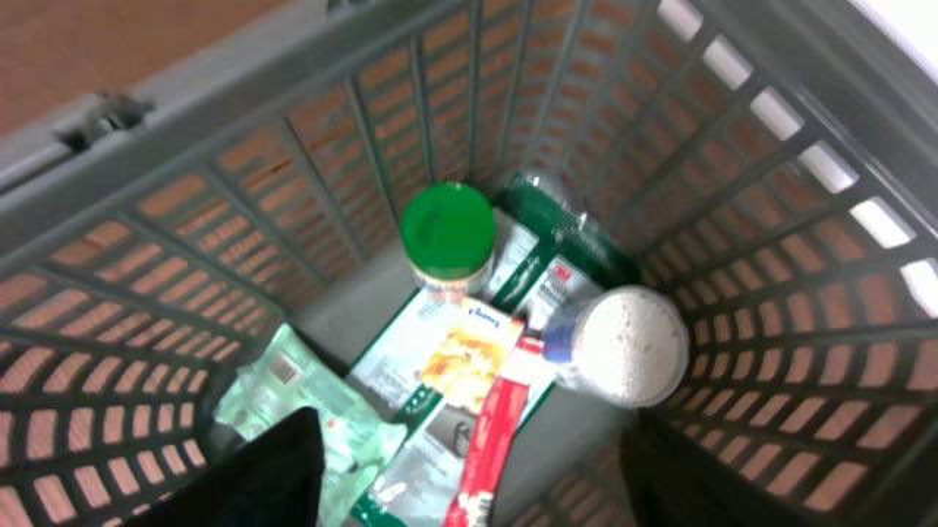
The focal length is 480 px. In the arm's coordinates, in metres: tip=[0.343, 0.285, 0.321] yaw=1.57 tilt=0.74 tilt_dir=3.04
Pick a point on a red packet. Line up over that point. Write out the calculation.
Red packet: at (503, 407)
Going straight down, the gripper lands at: (436, 408)
Gap right in the image ≈ 0.052 m
Gap up in the image ≈ 0.001 m
Image right, in the arm's axes = (cos(yaw), sin(yaw)) = (cos(1.57), sin(1.57)) = (0.001, 1.000)
Image up, in the arm's axes = (-sin(yaw), cos(yaw)) = (-1.000, 0.001)
Move = gap right · image right + gap up · image up = 0.052 · (0.001, 1.000) + 0.001 · (-1.000, 0.001) = (-0.001, 0.052) m
Goal = tip + move = (0.343, 0.285) + (-0.001, 0.052) = (0.342, 0.337) m
Length of the move = √((-0.001)² + 0.052²) = 0.052 m
Already lined up (within 0.02 m)? 0.052 ≥ 0.02, so no
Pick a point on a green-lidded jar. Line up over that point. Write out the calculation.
Green-lidded jar: at (447, 227)
Going straight down, the gripper lands at: (436, 408)
Gap right in the image ≈ 0.003 m
Gap up in the image ≈ 0.121 m
Image right, in the arm's axes = (cos(yaw), sin(yaw)) = (cos(1.57), sin(1.57)) = (0.001, 1.000)
Image up, in the arm's axes = (-sin(yaw), cos(yaw)) = (-1.000, 0.001)
Move = gap right · image right + gap up · image up = 0.003 · (0.001, 1.000) + 0.121 · (-1.000, 0.001) = (-0.121, 0.003) m
Goal = tip + move = (0.343, 0.285) + (-0.121, 0.003) = (0.222, 0.288) m
Length of the move = √((-0.121)² + 0.003²) = 0.121 m
Already lined up (within 0.02 m)? 0.121 ≥ 0.02, so no
